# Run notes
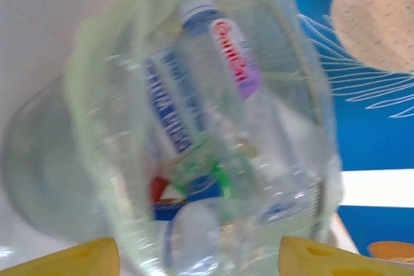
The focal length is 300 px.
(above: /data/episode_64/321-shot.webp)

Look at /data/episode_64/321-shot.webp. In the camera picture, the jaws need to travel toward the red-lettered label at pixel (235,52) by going up.
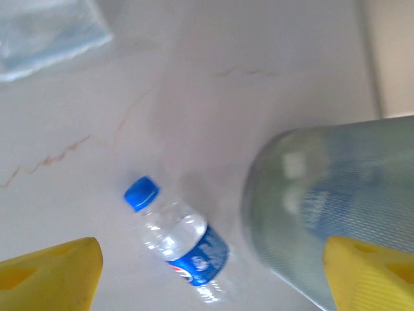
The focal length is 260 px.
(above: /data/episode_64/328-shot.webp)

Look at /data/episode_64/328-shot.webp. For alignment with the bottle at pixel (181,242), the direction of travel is left.
